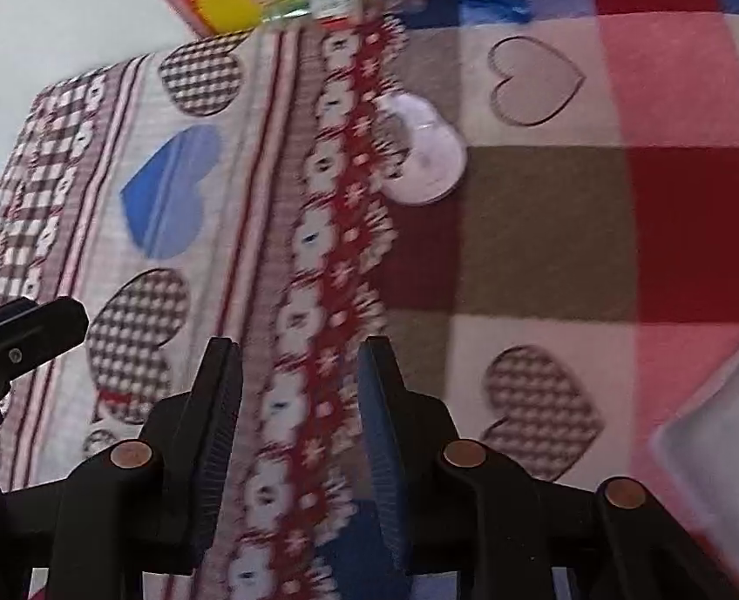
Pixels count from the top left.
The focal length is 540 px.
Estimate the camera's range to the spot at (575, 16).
235 mm.
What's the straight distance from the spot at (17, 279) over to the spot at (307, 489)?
255 mm.
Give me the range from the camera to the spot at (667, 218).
197 mm.
